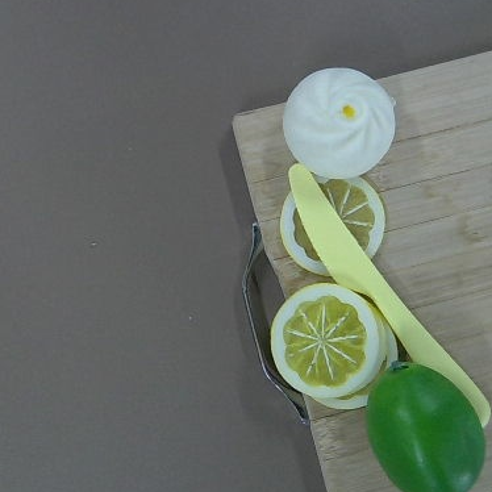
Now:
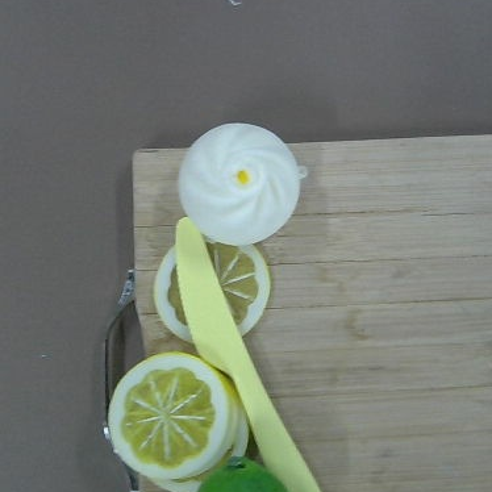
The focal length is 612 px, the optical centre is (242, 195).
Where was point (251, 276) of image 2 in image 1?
[366, 205]
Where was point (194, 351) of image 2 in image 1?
[332, 281]
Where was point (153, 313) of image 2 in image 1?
[284, 257]
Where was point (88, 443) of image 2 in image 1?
[248, 388]
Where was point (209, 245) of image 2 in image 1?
[322, 185]
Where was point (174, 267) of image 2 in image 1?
[295, 211]
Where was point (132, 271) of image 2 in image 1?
[256, 224]
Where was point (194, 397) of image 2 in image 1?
[343, 320]
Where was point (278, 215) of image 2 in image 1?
[383, 141]
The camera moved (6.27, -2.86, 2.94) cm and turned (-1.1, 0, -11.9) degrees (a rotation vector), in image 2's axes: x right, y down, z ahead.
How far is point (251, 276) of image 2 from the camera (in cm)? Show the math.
Match in image 1: (366, 205)
Lens distortion: small
Corrected for the turn = (366, 205) rotated by (1.1, 0, 11.9) degrees = (362, 219)
Shift in x = 362 − 251 = 111 px
Pixels from centre = 362 − 242 = 120 px
Depth = (focal length × move right − pixels from centre × move ahead) / shift = (612 × 6.27 − 120 × 2.94) / 111 = (3837.24 − 352.8) / 111 = 3484.44 / 111 = 31.4 cm
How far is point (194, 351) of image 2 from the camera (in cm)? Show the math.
Match in image 1: (332, 281)
Lens distortion: small
Corrected for the turn = (332, 281) rotated by (1.1, 0, 11.9) degrees = (313, 286)
Shift in x = 313 − 194 = 119 px
Pixels from centre = 313 − 242 = 71 px
Depth = (focal length × move right − pixels from centre × move ahead) / shift = (612 × 6.27 − 71 × 2.94) / 119 = (3837.24 − 208.74) / 119 = 3628.5 / 119 = 30.5 cm
